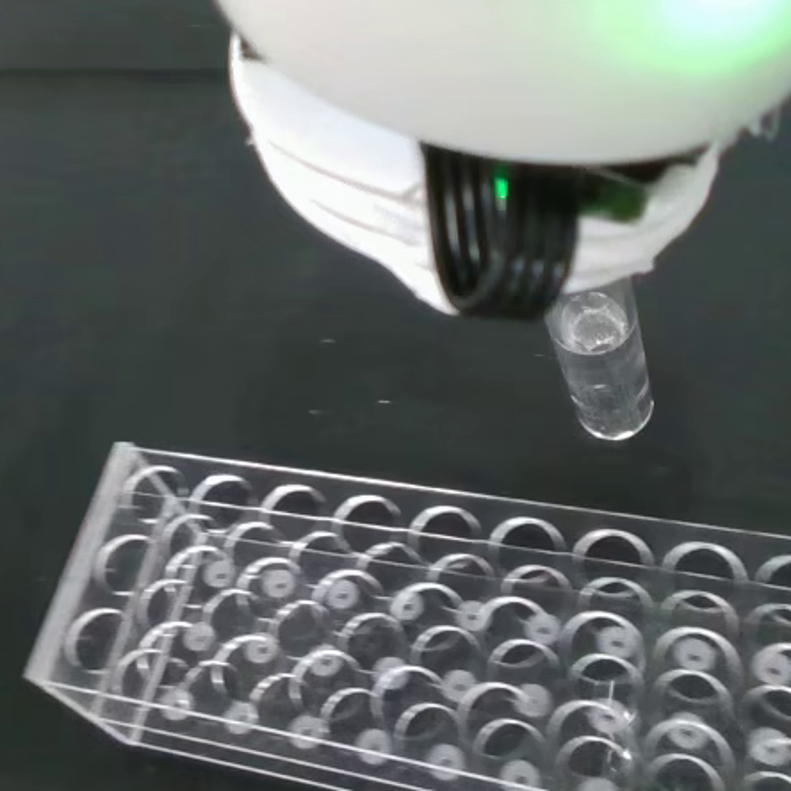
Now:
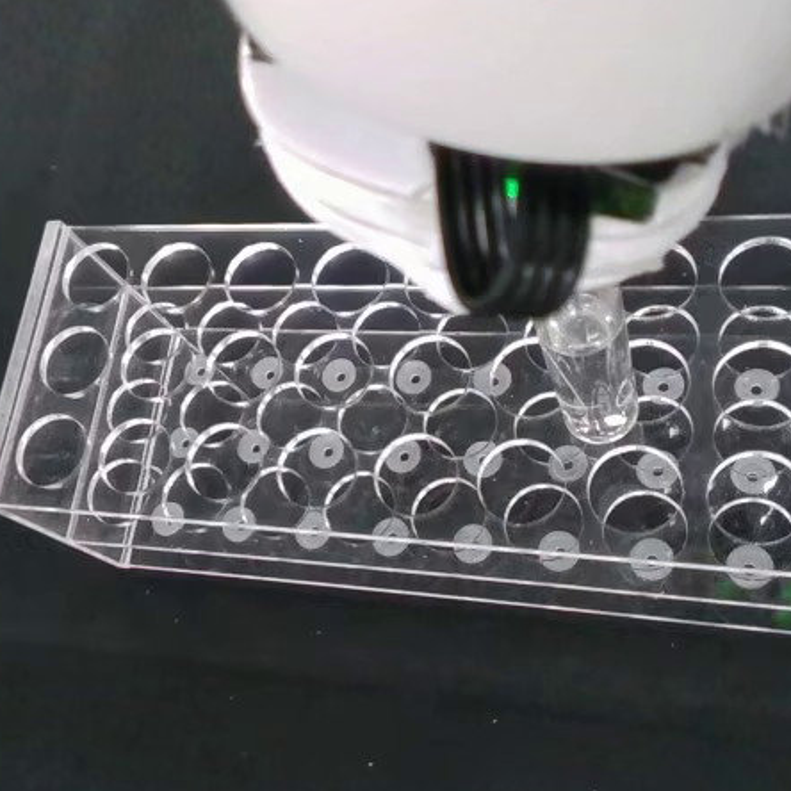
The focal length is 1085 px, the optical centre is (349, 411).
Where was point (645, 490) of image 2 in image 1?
[598, 737]
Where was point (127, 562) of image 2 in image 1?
[136, 740]
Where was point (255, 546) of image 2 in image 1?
[254, 741]
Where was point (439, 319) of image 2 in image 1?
[435, 567]
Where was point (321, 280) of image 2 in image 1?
[341, 517]
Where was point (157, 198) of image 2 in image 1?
[202, 417]
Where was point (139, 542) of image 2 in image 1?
[151, 725]
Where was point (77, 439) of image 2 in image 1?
[118, 629]
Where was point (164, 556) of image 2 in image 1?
[170, 740]
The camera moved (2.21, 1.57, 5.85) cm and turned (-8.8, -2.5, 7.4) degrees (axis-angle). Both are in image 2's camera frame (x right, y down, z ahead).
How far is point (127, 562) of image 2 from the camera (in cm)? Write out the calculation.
In image 1: (136, 740)
Lens distortion: small
Without the rotation = (136, 740) rotated by (8.8, 2.5, -7.4) degrees = (223, 584)
Parallax in x = 223 - 127 = 96 px
Pixels from centre = 223 - 349 = -126 px
Depth = (focal length * move right - pixels from centre * move ahead) / parallax = (1085 * 2.21 - (-126) * 5.85) / 96 = (2397.85 - (-737.1)) / 96 = 3134.95 / 96 = 32.7 cm
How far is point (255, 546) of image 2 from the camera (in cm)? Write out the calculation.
In image 1: (254, 741)
Lens distortion: small
Without the rotation = (254, 741) rotated by (8.8, 2.5, -7.4) degrees = (335, 572)
Parallax in x = 335 - 255 = 80 px
Pixels from centre = 335 - 349 = -14 px
Depth = (focal length * move right - pixels from centre * move ahead) / parallax = (1085 * 2.21 - (-14) * 5.85) / 80 = (2397.85 - (-81.9)) / 80 = 2479.75 / 80 = 31.0 cm
